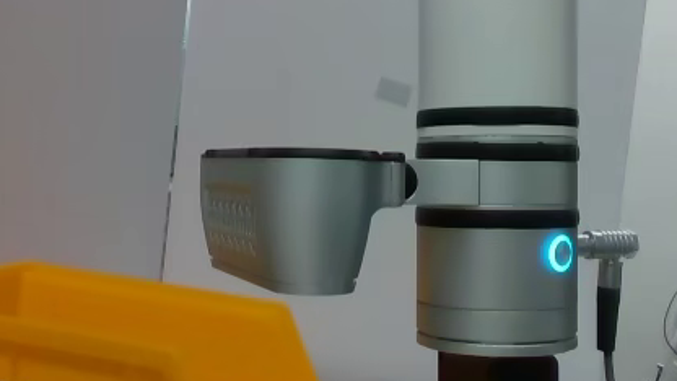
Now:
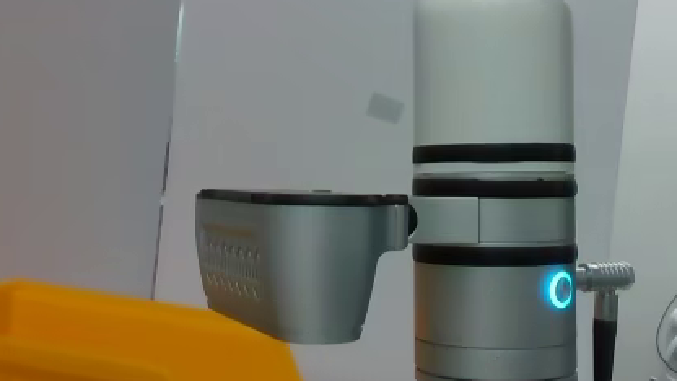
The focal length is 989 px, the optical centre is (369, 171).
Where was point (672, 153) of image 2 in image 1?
out of view
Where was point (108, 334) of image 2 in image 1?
[116, 316]
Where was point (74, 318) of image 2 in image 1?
[82, 300]
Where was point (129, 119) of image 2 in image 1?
[137, 103]
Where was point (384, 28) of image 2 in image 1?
[393, 12]
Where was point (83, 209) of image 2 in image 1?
[92, 192]
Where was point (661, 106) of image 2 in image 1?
[670, 93]
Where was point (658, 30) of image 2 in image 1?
[667, 16]
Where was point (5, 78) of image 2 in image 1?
[14, 61]
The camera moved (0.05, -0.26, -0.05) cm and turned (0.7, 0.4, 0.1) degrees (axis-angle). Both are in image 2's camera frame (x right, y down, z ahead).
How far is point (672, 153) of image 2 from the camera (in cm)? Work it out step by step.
Same point in image 1: out of view, so can't triangulate
Depth by eye ≈ 255.9 cm
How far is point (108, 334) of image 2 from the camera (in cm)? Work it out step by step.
Same point in image 1: (116, 316)
Lens distortion: small
Corrected for the turn = (116, 316) rotated by (-0.7, -0.4, -0.1) degrees = (108, 329)
Parallax in y = 329 − 334 = -5 px, too small to triangulate
Depth by eye ≈ 60.8 cm
